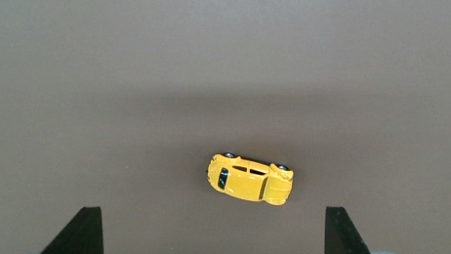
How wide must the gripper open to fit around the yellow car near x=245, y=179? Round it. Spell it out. five centimetres
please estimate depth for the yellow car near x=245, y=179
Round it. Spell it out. forty-five centimetres
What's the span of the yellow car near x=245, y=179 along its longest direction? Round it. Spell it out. ten centimetres
